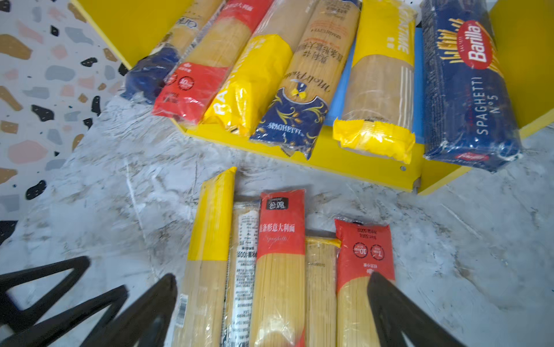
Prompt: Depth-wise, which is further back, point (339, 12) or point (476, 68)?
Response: Out of point (339, 12) and point (476, 68), the one further from the camera is point (339, 12).

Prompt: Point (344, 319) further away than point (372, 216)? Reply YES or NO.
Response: NO

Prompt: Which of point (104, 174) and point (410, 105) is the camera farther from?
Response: Looking at point (104, 174) and point (410, 105), the one further back is point (104, 174).

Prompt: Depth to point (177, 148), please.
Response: Measured from the camera, point (177, 148) is 45 centimetres away.

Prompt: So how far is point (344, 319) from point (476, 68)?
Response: Straight-line distance, point (344, 319) to point (476, 68): 32 centimetres.

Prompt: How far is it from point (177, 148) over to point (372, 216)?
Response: The vector from point (177, 148) to point (372, 216) has a length of 43 centimetres.

